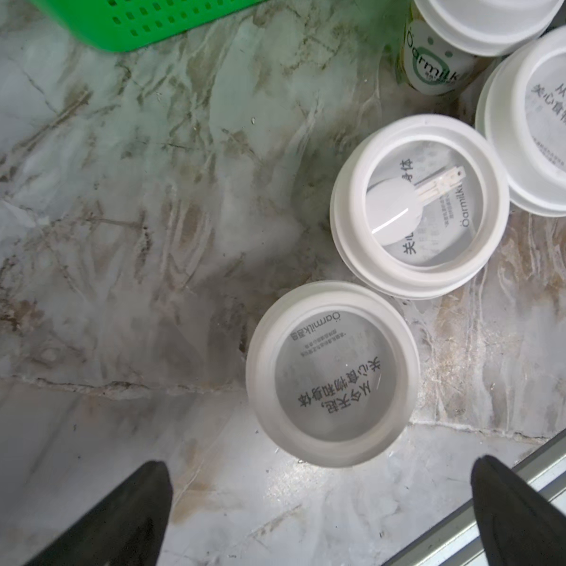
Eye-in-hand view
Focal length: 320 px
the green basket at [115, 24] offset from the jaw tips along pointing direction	14 cm
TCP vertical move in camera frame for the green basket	Up
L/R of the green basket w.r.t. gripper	Left
